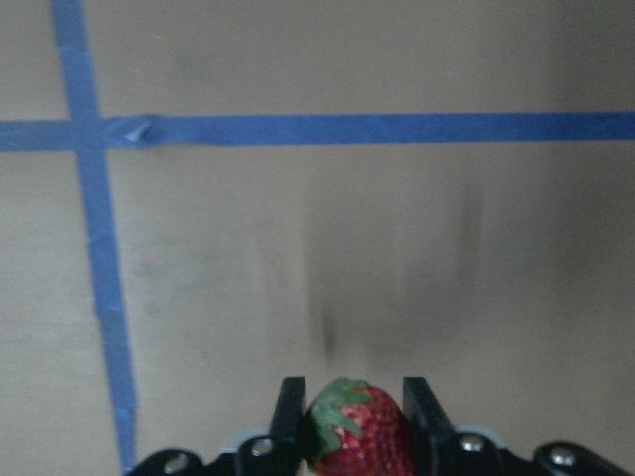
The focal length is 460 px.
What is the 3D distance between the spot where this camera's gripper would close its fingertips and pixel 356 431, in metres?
0.028

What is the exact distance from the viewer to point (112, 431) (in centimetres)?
18.8

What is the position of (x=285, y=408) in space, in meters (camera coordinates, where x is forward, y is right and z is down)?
(0.135, -0.010, 0.049)

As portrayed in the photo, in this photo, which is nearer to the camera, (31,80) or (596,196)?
(31,80)

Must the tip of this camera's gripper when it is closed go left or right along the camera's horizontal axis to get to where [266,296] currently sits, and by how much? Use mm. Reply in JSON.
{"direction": "left", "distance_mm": 33}

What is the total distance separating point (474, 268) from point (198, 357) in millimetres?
115

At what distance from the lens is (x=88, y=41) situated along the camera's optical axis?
157 mm

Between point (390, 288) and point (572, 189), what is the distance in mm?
80

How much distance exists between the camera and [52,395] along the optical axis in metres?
0.183

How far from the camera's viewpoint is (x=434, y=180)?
17.3cm

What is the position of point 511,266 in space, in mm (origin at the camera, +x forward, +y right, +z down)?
(182, 76, 10)

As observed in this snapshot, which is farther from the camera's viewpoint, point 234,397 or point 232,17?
point 234,397

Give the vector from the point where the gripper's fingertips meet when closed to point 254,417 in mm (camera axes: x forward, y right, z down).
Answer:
(30, -39, 16)

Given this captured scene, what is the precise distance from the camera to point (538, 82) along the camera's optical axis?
0.551 ft

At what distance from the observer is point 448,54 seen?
164 millimetres

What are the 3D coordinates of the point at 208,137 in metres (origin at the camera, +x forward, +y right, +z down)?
(0.166, -0.040, -0.037)

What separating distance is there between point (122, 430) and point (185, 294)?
6.5 centimetres

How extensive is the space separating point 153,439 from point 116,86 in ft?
0.457

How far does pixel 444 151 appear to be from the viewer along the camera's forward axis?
17.1 centimetres

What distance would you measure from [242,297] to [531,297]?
115 mm

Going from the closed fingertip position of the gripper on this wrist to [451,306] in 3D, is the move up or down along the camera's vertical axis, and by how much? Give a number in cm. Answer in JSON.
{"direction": "up", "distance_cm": 3.1}

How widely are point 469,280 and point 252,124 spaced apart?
10.3cm

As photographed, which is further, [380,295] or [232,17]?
[380,295]

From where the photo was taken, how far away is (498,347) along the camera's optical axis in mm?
189

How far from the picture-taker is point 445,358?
0.620 feet
